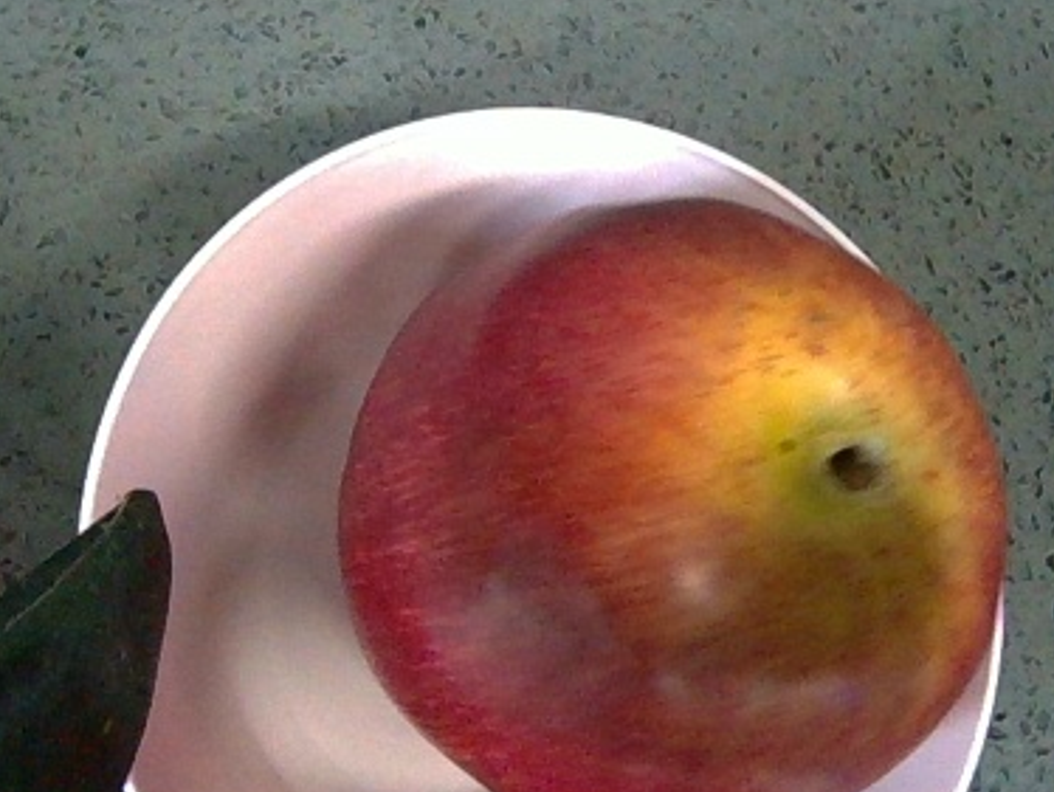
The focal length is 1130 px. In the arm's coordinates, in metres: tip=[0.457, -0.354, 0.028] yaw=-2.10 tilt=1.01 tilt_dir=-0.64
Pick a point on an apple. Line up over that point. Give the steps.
Apple: pixel (674, 483)
Spot straight below the gripper: (586, 559)
Error right in the image ≈ 0.008 m
Error up in the image ≈ 0.007 m
Image right, in the arm's axes = (cos(yaw), sin(yaw)) = (cos(-2.10), sin(-2.10)) = (-0.505, -0.863)
Image up, in the arm's axes = (-sin(yaw), cos(yaw)) = (0.863, -0.505)
Move = error right · image right + error up · image up = 0.008 · (-0.505, -0.863) + 0.007 · (0.863, -0.505) = (0.002, -0.010) m
Goal = tip + move = (0.457, -0.354) + (0.002, -0.010) = (0.459, -0.364) m
Length of the move = √(0.002² + (-0.010)²) = 0.010 m
Lined up already (within 0.02 m)? 0.010 < 0.02, so yes
